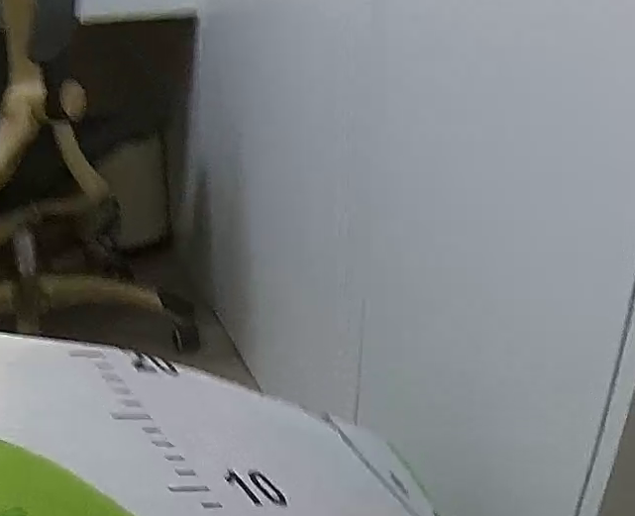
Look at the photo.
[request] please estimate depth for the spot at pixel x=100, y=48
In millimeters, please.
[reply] 1378 millimeters
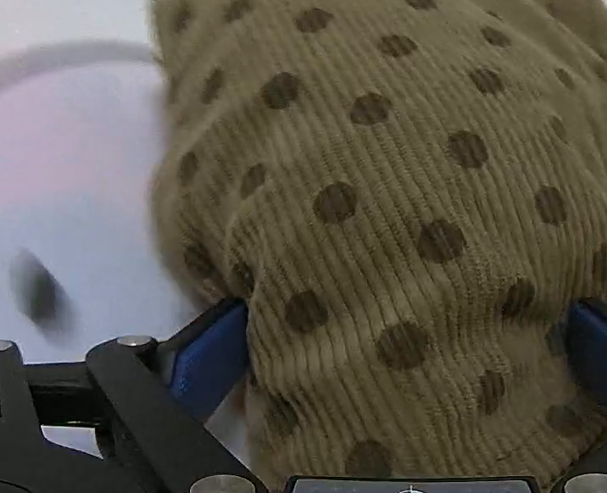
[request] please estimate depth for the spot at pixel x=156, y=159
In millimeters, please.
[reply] 198 millimeters
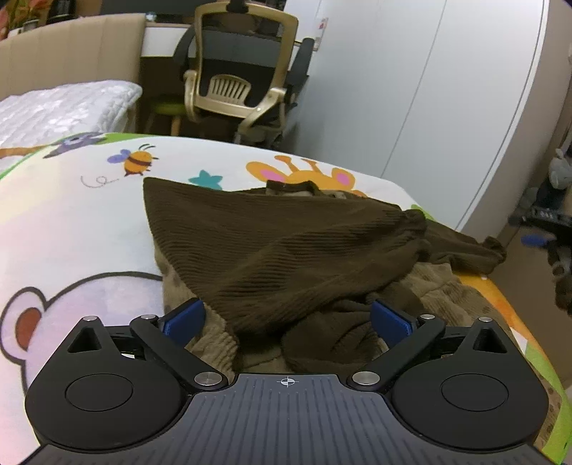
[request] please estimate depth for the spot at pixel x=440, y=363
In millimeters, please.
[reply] 60 millimeters
